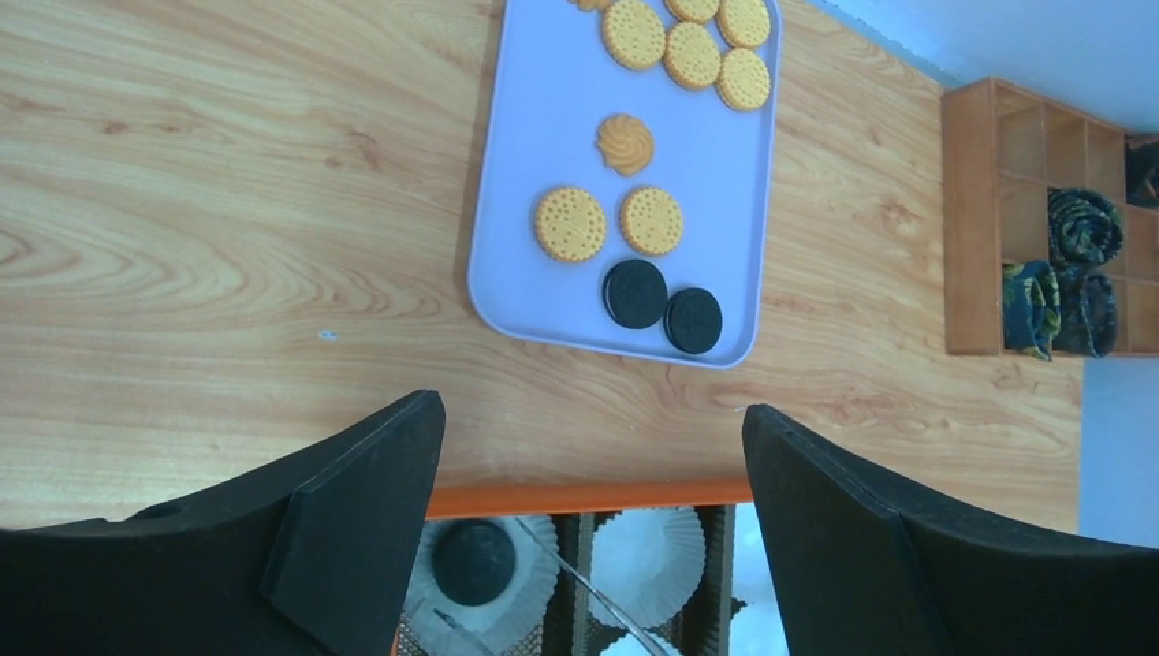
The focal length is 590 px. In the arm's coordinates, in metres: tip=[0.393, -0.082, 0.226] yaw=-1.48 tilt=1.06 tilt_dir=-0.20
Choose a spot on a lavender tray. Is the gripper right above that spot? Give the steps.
Lavender tray: pixel (565, 85)
Where the gripper would land: (418, 401)
Error right in the image ≈ 0.080 m
Error up in the image ≈ 0.209 m
Image right, in the arm's axes = (cos(yaw), sin(yaw)) = (cos(-1.48), sin(-1.48)) = (0.091, -0.996)
Image up, in the arm's axes = (-sin(yaw), cos(yaw)) = (0.996, 0.091)
Move = error right · image right + error up · image up = 0.080 · (0.091, -0.996) + 0.209 · (0.996, 0.091) = (0.215, -0.061) m
New position = tip + move = (0.393, -0.082) + (0.215, -0.061) = (0.608, -0.143) m
Length of the move = √(0.215² + (-0.061)²) = 0.223 m
Lined up (within 0.02 m)? 0.223 ≥ 0.02, so no
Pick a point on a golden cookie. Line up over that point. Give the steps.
Golden cookie: pixel (649, 217)
Where the gripper would land: (418, 401)
Error right in the image ≈ 0.143 m
Error up in the image ≈ 0.127 m
Image right, in the arm's axes = (cos(yaw), sin(yaw)) = (cos(-1.48), sin(-1.48)) = (0.091, -0.996)
Image up, in the arm's axes = (-sin(yaw), cos(yaw)) = (0.996, 0.091)
Move = error right · image right + error up · image up = 0.143 · (0.091, -0.996) + 0.127 · (0.996, 0.091) = (0.140, -0.131) m
New position = tip + move = (0.393, -0.082) + (0.140, -0.131) = (0.533, -0.213) m
Length of the move = √(0.140² + (-0.131)²) = 0.192 m
Lined up to begin with (within 0.02 m)? 0.192 ≥ 0.02, so no
